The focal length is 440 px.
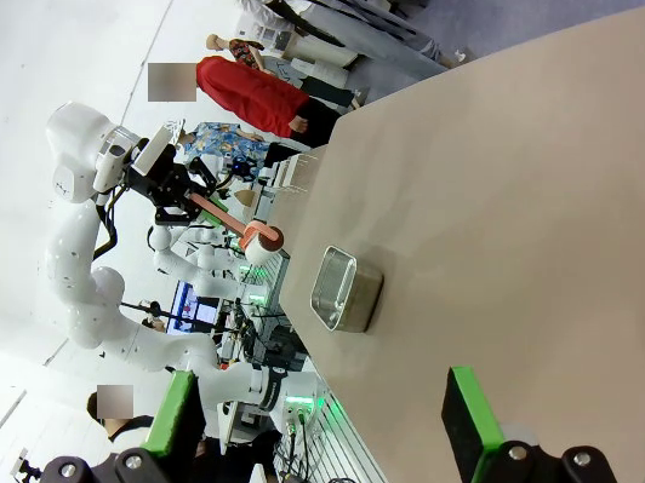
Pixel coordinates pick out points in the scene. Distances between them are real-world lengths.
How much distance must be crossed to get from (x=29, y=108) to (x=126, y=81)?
117.3 cm

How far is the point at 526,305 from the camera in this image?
0.391 metres

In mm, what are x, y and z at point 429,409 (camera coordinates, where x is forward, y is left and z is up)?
(477, -126, -197)

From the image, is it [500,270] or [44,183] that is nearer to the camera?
[500,270]

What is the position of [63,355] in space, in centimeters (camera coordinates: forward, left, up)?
(411.4, 284.9, -120.9)

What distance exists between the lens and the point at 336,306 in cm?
83.6

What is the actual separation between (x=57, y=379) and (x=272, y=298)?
303.3 centimetres

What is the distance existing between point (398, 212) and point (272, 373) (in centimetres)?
64.9

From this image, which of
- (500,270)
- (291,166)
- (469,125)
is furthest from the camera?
(291,166)

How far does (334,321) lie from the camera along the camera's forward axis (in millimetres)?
735

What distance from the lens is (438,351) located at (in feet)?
1.651

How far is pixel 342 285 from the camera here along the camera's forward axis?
841 millimetres

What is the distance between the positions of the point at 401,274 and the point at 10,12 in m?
5.692

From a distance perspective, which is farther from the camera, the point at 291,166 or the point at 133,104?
the point at 133,104

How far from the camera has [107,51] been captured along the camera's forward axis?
415.3 centimetres

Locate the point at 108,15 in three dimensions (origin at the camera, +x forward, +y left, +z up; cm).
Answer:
(410.6, 242.3, 259.6)

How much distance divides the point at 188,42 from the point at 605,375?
16.628 ft

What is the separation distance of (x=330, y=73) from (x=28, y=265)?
4.327 m

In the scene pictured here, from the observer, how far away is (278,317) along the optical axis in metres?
2.272

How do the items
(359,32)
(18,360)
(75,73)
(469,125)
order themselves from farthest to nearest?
1. (75,73)
2. (18,360)
3. (359,32)
4. (469,125)

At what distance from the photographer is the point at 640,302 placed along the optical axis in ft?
0.883

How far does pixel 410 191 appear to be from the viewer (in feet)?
2.316
